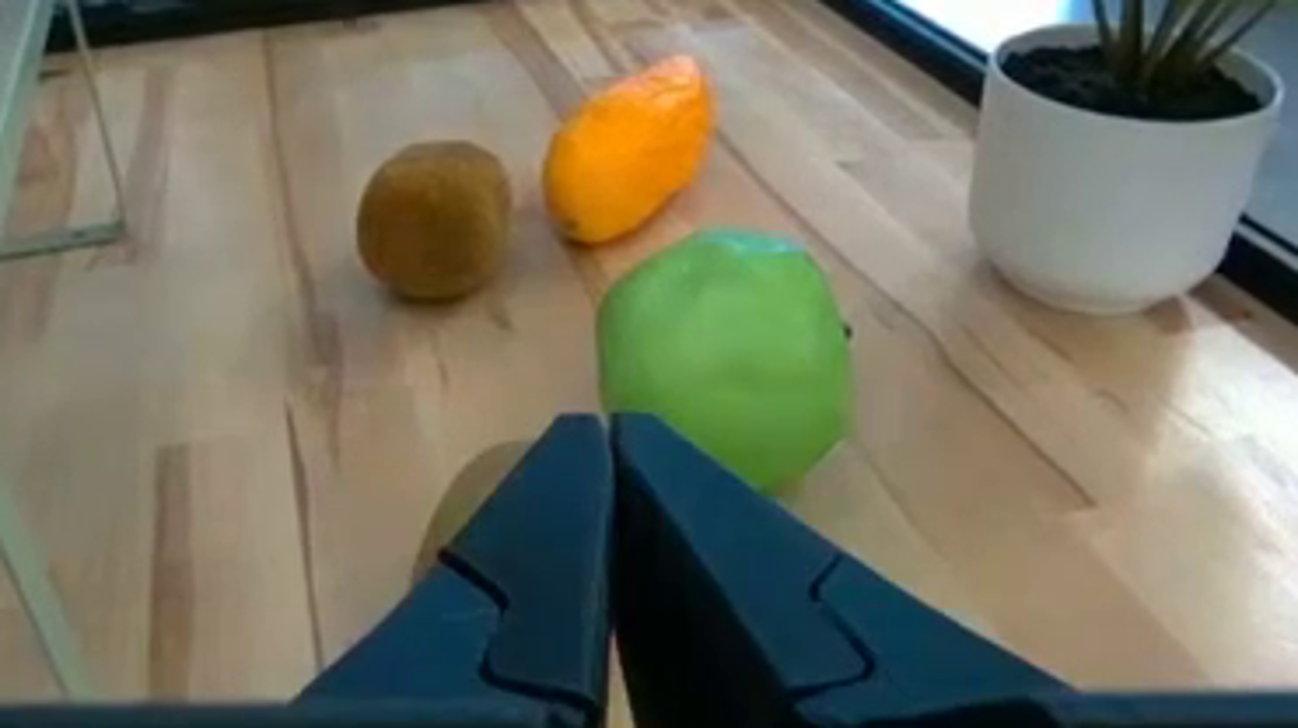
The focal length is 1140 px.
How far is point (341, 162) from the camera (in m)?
0.56
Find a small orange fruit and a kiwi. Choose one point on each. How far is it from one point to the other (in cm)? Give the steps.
Small orange fruit: pixel (631, 145), depth ≈ 46.6 cm
Kiwi: pixel (435, 197), depth ≈ 42.3 cm
Difference across the image ≈ 8.1 cm
Depth difference = 46.6 - 42.3 = 4.3 cm
Distance = √(difference across the image² + depth difference²) = √(8.1² + 4.3²) = 9.2 cm
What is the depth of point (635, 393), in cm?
31.9
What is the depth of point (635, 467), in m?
0.09
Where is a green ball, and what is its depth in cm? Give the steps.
Pixel: (722, 341)
Edges: (617, 283), (853, 405)
Size in the image = √((853 - 617)² + (405 - 283)²) = 266 px
Actual size ≈ 7.5 cm
Depth = focal length · actual size / size in the image = 1140 · 7.5 / 266 = 32.1 cm
